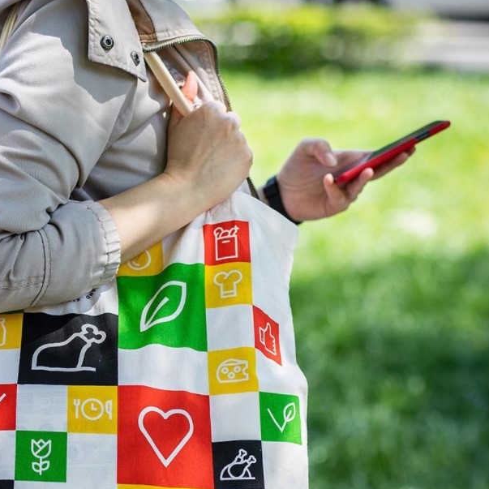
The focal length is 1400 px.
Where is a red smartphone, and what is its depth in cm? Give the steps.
Location: (390, 151)
Edge pixels: (336, 180), (448, 121)
Apparent size = √((448 - 336)² + (180 - 121)²) = 127 px
Actual size ≈ 15.1 cm
Depth = focal length · actual size / apparent size = 1400 · 15.1 / 127 = 166.5 cm
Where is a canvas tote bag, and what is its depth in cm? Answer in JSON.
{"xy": [124, 443], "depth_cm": 140.1}
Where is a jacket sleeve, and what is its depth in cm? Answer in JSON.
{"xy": [32, 173], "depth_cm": 134.4}
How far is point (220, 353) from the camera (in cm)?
144.5
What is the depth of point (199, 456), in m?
1.412
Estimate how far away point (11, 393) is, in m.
1.405
